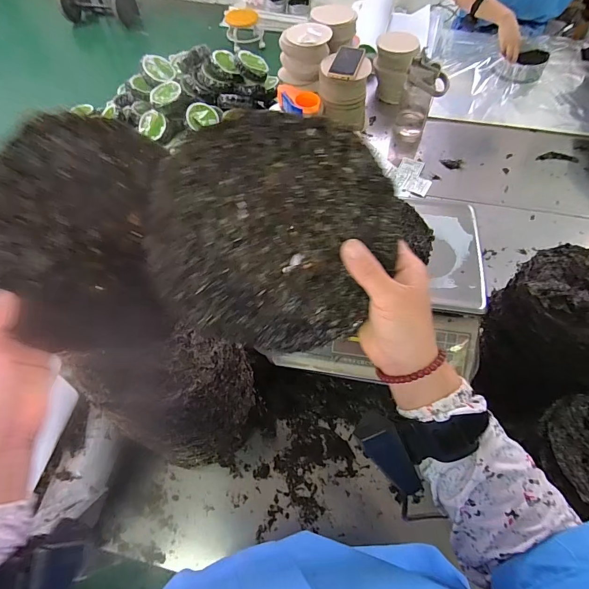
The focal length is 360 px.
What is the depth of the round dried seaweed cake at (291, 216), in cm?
28.5
